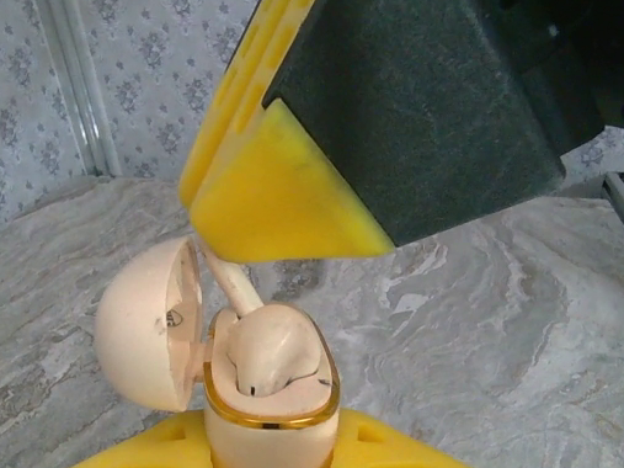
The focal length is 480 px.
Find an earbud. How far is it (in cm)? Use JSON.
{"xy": [273, 351], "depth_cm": 7.3}
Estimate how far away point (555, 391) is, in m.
0.32
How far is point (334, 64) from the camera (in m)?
0.07
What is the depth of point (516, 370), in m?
0.34
